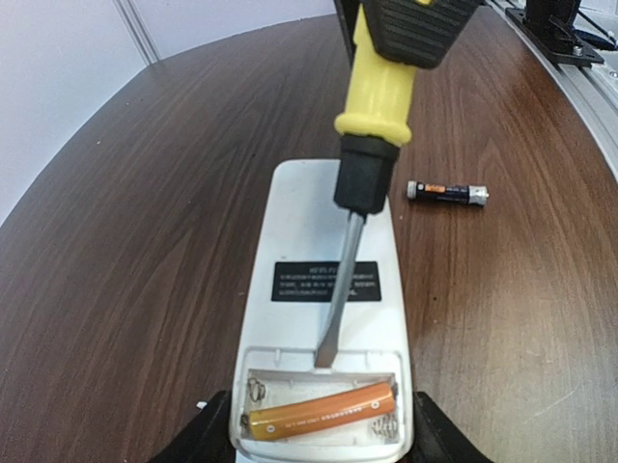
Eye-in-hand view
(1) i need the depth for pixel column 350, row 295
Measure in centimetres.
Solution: 10.5 centimetres
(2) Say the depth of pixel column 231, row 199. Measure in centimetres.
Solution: 20.6 centimetres
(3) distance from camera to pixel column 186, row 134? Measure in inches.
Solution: 11.3 inches
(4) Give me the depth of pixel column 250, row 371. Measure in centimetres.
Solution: 9.2 centimetres
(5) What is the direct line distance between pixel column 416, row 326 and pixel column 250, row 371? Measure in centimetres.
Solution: 7.1 centimetres
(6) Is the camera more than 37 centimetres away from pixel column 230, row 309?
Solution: no
